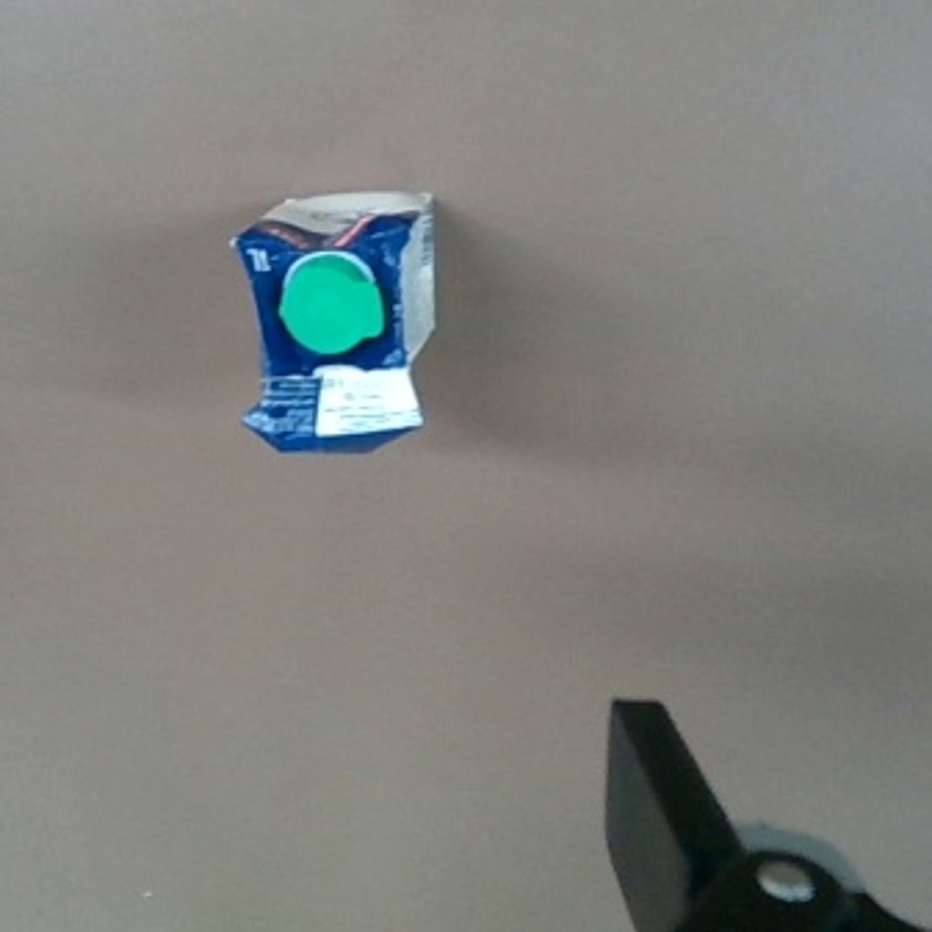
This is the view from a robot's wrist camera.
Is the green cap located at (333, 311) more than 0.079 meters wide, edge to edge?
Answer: Nope.
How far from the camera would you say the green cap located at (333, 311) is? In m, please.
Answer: Approximately 0.355 meters.
